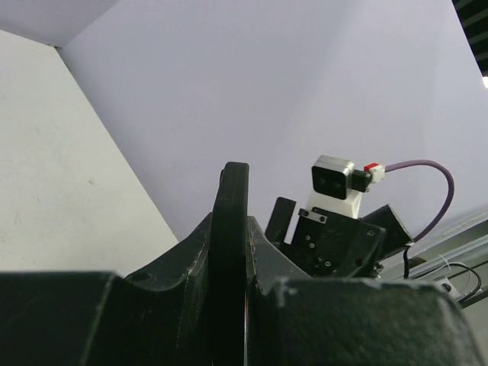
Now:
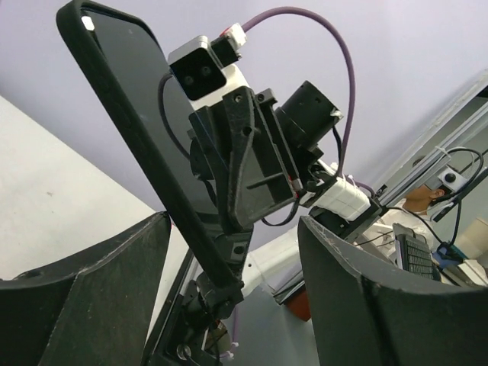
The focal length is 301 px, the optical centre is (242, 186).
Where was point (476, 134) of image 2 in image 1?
[478, 257]
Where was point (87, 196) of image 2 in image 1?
[119, 194]
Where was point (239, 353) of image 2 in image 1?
out of view
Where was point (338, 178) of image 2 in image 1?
hidden
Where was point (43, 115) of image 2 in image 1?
[102, 108]
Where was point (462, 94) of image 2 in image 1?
[472, 217]
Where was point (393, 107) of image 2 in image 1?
[410, 207]
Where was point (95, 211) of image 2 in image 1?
[122, 211]
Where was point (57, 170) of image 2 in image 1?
[101, 162]
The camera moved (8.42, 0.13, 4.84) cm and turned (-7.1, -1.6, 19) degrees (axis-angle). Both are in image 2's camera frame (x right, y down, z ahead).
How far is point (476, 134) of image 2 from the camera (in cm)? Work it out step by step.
In image 1: (478, 257)
Lens distortion: small
With the camera's turn undone = (478, 257) rotated by (7.1, 1.6, -19) degrees = (495, 138)
Disparity in x = 495 - 476 = 19 px
Pixels from centre = 495 - 242 = 253 px
Depth = (focal length × move right - pixels from centre × move ahead) / disparity = (301 × 8.42 - 253 × 4.84) / 19 = (2534.42 - 1224.52) / 19 = 1309.9 / 19 = 68.9 cm
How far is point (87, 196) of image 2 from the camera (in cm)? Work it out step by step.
In image 1: (119, 194)
Lens distortion: small
With the camera's turn undone = (119, 194) rotated by (7.1, 1.6, -19) degrees = (132, 195)
Disparity in x = 132 - 87 = 45 px
Pixels from centre = 132 - 242 = -110 px
Depth = (focal length × move right - pixels from centre × move ahead) / disparity = (301 × 8.42 - (-110) × 4.84) / 45 = (2534.42 - (-532.4)) / 45 = 3066.82 / 45 = 68.2 cm
